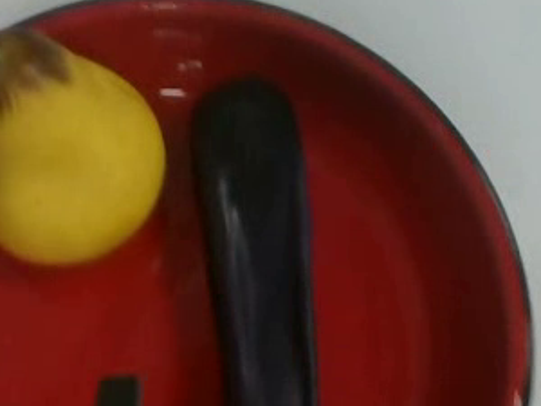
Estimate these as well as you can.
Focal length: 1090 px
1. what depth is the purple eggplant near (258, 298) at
roughly 36.8 cm
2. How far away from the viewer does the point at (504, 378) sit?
roughly 36.1 cm
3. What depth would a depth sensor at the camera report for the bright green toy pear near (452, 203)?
not in view
